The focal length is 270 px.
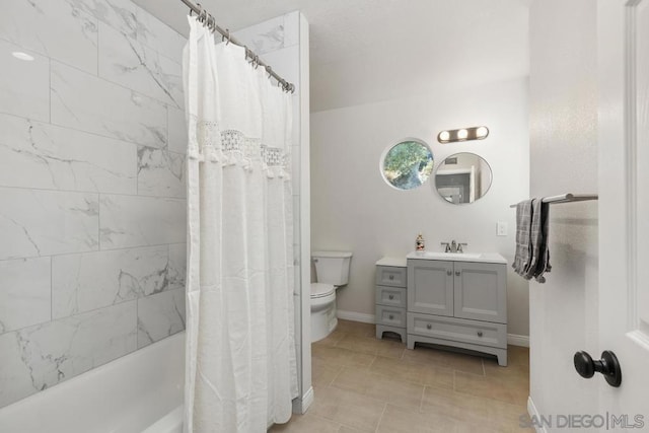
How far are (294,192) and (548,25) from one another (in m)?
1.52

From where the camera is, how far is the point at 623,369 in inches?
20.1

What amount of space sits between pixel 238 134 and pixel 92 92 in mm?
880

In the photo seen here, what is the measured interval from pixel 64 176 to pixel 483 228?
306 cm

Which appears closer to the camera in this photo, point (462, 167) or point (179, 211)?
point (179, 211)

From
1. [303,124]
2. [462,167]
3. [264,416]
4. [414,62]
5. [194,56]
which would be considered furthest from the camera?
[462,167]

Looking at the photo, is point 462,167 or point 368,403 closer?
point 368,403

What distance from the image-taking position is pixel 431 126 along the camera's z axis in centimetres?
279

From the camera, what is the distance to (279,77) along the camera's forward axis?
5.20 feet

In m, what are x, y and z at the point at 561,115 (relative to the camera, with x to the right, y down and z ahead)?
(1.02, -0.44, 1.17)

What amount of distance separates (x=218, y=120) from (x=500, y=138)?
8.41ft

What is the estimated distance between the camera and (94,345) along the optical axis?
1417 millimetres

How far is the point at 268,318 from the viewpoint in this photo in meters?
1.44

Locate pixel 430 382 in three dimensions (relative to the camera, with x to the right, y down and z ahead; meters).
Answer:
(0.75, 1.18, 1.94)

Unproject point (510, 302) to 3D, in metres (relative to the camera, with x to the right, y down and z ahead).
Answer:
(1.71, 0.79, 2.51)

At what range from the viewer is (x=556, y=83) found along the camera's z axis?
1220 mm

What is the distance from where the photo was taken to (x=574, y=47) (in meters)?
1.06

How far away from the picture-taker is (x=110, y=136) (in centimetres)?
148

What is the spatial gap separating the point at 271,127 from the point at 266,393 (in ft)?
4.38

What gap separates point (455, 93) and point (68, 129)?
9.78ft

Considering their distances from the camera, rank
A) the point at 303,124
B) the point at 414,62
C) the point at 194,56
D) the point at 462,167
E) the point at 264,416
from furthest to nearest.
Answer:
the point at 462,167, the point at 414,62, the point at 303,124, the point at 264,416, the point at 194,56

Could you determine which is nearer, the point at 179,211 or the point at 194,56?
the point at 194,56

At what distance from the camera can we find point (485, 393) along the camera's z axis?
1.81 m
